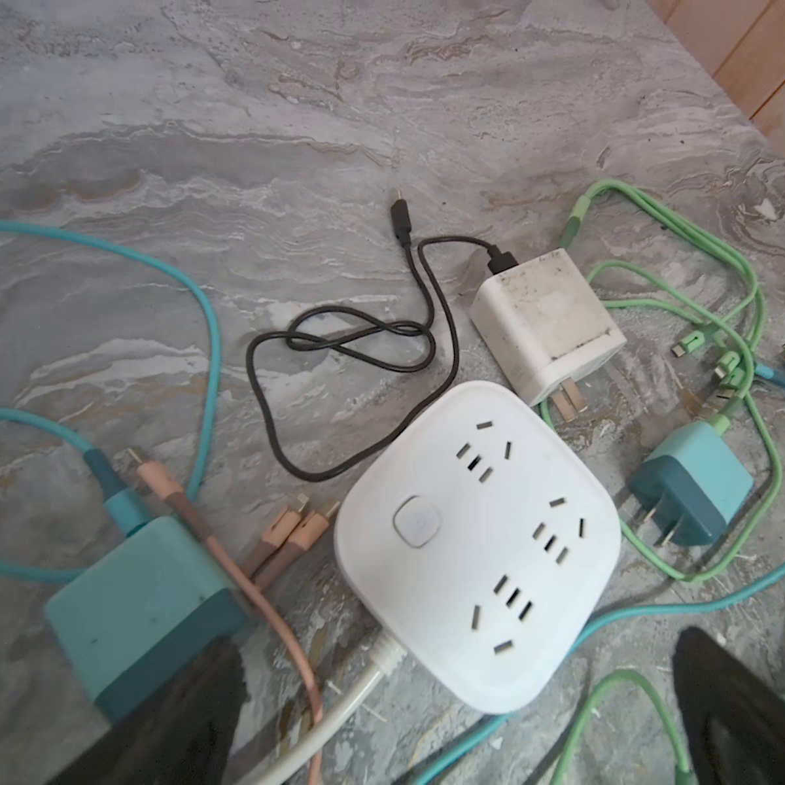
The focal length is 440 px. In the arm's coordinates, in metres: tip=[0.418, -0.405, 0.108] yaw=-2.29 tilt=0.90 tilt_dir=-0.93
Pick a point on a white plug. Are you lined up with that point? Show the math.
White plug: pixel (548, 332)
Where the gripper would land if lowered straight down: (406, 637)
Offset right in the picture: about 0.060 m
Offset up in the picture: about 0.117 m
Picture right, in the arm's axes = (cos(yaw), sin(yaw)) = (cos(-2.29), sin(-2.29)) = (-0.659, -0.752)
Picture up, in the arm's axes = (-sin(yaw), cos(yaw)) = (0.752, -0.659)
Move = offset right * picture right + offset up * picture up = 0.060 * (-0.659, -0.752) + 0.117 * (0.752, -0.659) = (0.048, -0.122) m
Target = tip + move = (0.418, -0.405) + (0.048, -0.122) = (0.466, -0.527) m
Distance to move = sqrt(0.048^2 + (-0.122)^2) = 0.131 m
Lined up (within 0.02 m)? 0.131 >= 0.02, so no
